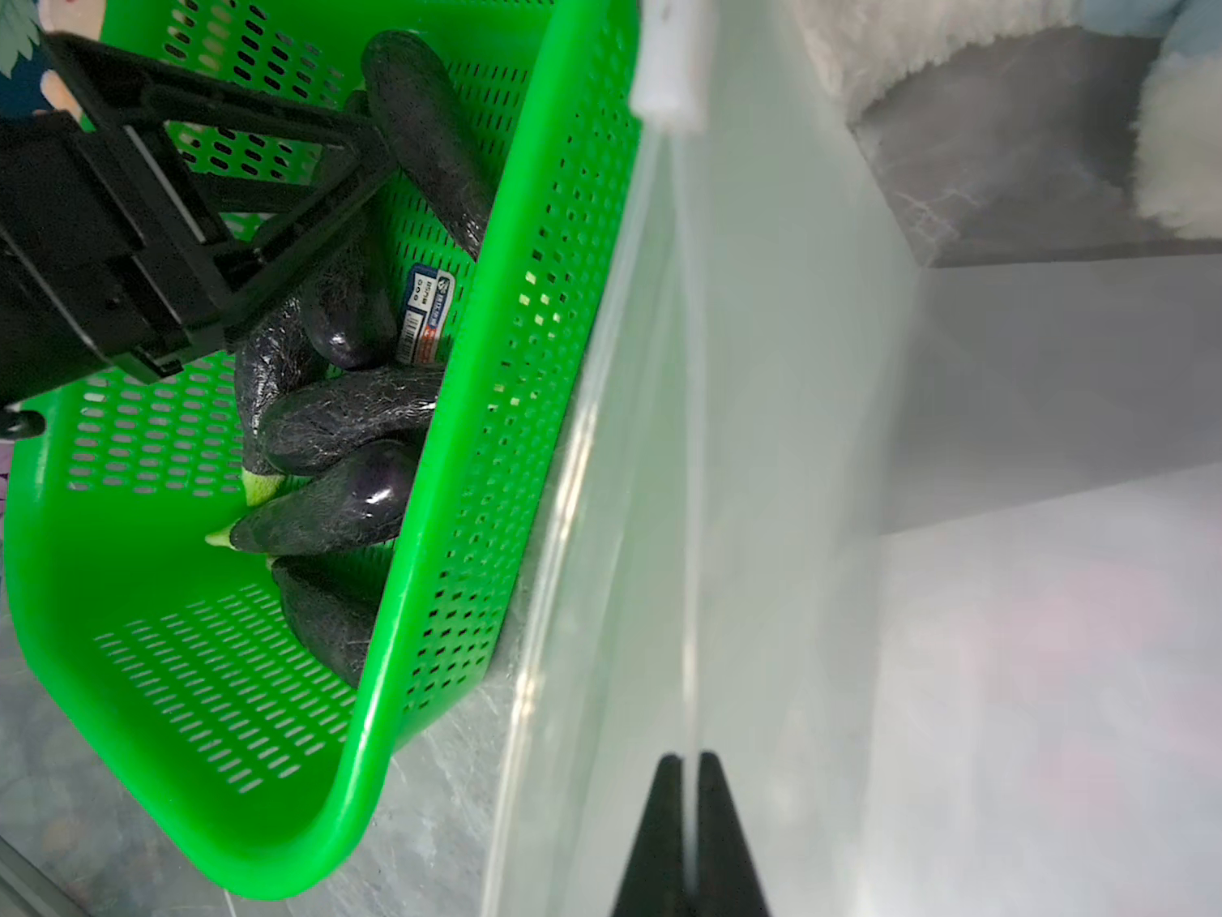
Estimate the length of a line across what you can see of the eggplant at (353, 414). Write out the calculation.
True size ≈ 3.4 cm
Endpoints: (338, 377), (365, 443)
Size in the image = sqrt((365 - 338)^2 + (443 - 377)^2) = 71 px
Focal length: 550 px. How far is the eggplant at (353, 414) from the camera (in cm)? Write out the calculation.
Distance = focal length * true size / size in the image = 550 * 3.4 / 71 = 26.3 cm
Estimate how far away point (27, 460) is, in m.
0.268
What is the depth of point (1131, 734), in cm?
17.0
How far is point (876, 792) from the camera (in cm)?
19.8
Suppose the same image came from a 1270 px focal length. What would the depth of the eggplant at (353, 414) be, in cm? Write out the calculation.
Distance = focal length * true size / size in the image = 1270 * 3.4 / 71 = 60.8 cm
